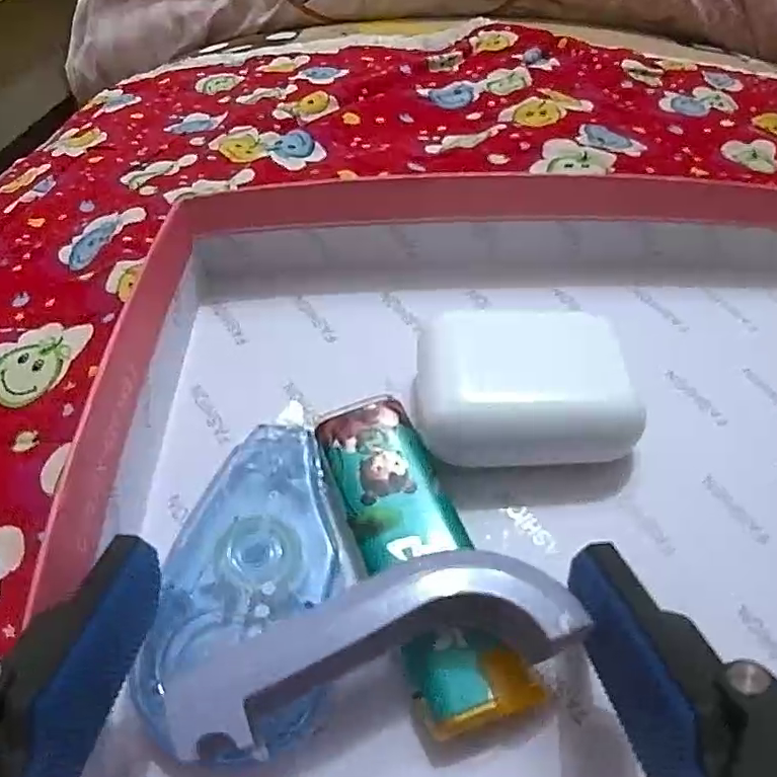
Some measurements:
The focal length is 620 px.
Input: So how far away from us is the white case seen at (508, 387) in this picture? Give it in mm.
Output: 134 mm
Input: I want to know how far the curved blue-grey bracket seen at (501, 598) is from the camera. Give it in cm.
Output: 9.6 cm
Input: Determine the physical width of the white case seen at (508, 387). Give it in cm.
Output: 5.2 cm
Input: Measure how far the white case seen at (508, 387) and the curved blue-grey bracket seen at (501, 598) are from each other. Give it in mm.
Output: 52 mm
